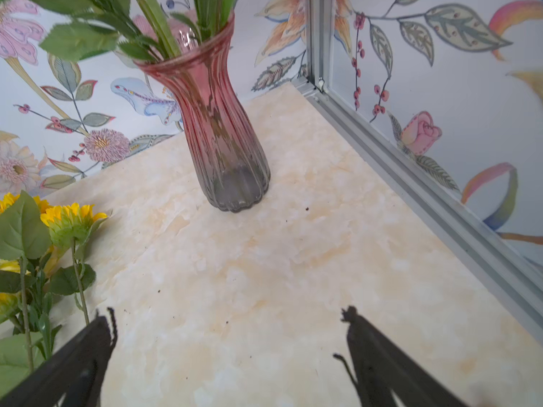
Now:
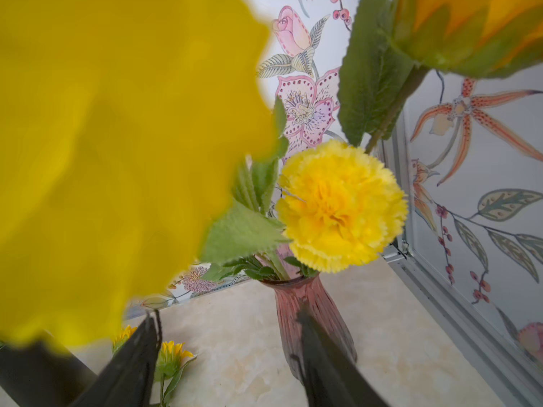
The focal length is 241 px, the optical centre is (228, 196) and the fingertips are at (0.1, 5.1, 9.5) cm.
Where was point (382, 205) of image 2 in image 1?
out of view
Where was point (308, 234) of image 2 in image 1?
out of view
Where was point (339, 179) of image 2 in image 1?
out of view
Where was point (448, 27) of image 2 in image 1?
out of view
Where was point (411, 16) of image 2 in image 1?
out of view
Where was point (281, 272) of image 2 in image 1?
[169, 39]
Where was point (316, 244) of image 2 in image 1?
out of view
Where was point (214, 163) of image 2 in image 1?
out of view
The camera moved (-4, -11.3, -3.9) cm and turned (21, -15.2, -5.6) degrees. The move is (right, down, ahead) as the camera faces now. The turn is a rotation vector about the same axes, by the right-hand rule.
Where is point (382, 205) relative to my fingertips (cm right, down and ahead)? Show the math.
Same point in image 1: out of view, so can't triangulate
Depth by eye ≈ 11.9 cm
Right of the camera = (x - centre x) * depth / focal length = (382 - 228) * 11.9 / 241 = 7.6 cm
Down from the camera = (y - centre y) * depth / focal length = (205 - 196) * 11.9 / 241 = 0.4 cm
From the fingertips = (right, down, depth) - fingertips = (7.6, 0.4, 11.9) - (0.1, 5.1, 9.5) = (7.5, -4.7, 2.4) cm
Is that point where the fingertips would close? no
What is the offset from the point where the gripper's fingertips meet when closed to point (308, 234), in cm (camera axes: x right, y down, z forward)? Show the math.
Same point in image 1: out of view, so can't triangulate
Depth by eye ≈ 12.9 cm
Right of the camera = (x - centre x) * depth / focal length = (308 - 228) * 12.9 / 241 = 4.3 cm
Down from the camera = (y - centre y) * depth / focal length = (234 - 196) * 12.9 / 241 = 2.0 cm
From the fingertips = (right, down, depth) - fingertips = (4.3, 2.0, 12.9) - (0.1, 5.1, 9.5) = (4.2, -3.1, 3.4) cm
Is that point where the fingertips would close? no
